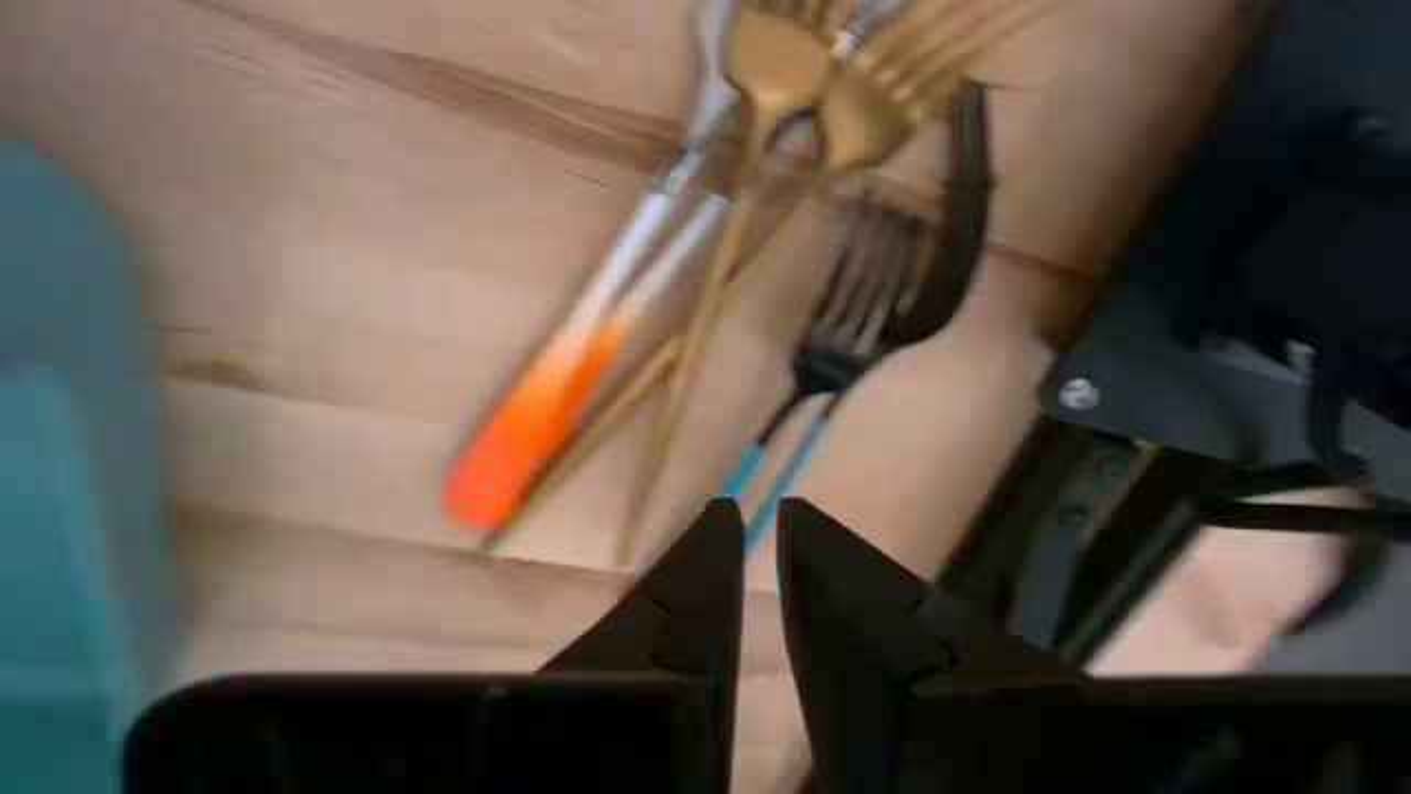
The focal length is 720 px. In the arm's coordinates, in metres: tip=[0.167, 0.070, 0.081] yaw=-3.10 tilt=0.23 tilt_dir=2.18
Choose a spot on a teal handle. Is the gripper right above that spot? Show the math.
Teal handle: at (849, 309)
Going straight down, the gripper lands at: (694, 280)
Error right in the picture ≈ 0.044 m
Error up in the picture ≈ -0.011 m
Picture right, in the arm's axes = (cos(yaw), sin(yaw)) = (cos(-3.10), sin(-3.10)) = (-0.999, -0.042)
Picture up, in the arm's axes = (-sin(yaw), cos(yaw)) = (0.042, -0.999)
Move = error right × picture right + error up × picture up = 0.044 × (-0.999, -0.042) + (-0.011) × (0.042, -0.999) = (-0.044, 0.009) m
Goal = tip + move = (0.167, 0.070) + (-0.044, 0.009) = (0.123, 0.079) m
Length of the move = √((-0.044)² + 0.009²) = 0.045 m
Lined up (within 0.02 m)? 0.045 ≥ 0.02, so no
